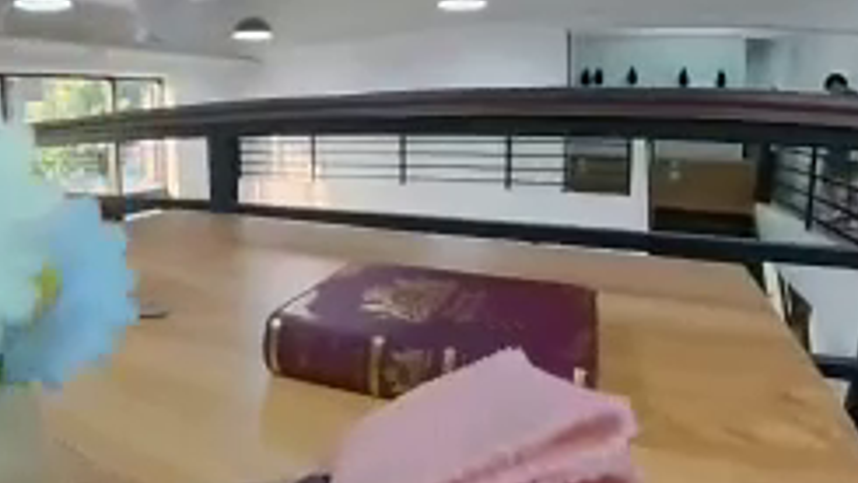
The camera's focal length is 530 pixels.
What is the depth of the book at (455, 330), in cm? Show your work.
Physical size ≈ 22.8 cm
Edge pixels: (264, 330), (600, 330)
Size in the image = 600 - 264 = 336 px
Depth = focal length * physical size / size in the image = 530 * 22.8 / 336 = 36.0 cm
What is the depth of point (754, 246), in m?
0.681
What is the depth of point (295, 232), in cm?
83.7
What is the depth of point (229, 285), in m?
0.577
